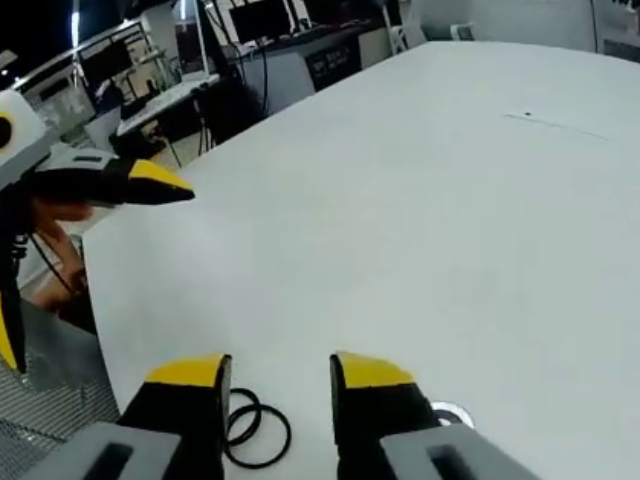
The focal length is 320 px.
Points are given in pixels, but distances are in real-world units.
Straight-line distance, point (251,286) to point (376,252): 112 mm.
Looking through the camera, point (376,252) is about 273 mm away.
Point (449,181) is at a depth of 320 mm.
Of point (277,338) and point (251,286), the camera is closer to point (277,338).
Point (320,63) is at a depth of 1966 mm.
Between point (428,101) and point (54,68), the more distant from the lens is point (54,68).
